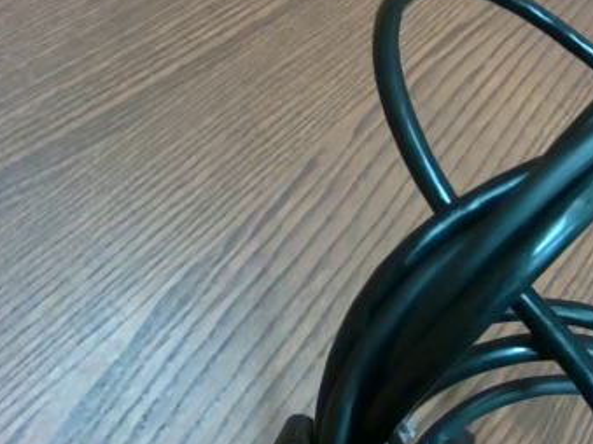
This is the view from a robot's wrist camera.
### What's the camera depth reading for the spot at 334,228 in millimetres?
309 millimeters.

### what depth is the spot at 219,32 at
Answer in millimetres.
Roughly 352 millimeters from the viewpoint.

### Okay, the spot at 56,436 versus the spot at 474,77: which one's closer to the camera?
The spot at 56,436 is in front.

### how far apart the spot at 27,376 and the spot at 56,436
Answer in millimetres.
Best guess: 29 millimeters.

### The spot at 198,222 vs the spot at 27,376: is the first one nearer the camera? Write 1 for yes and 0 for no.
0

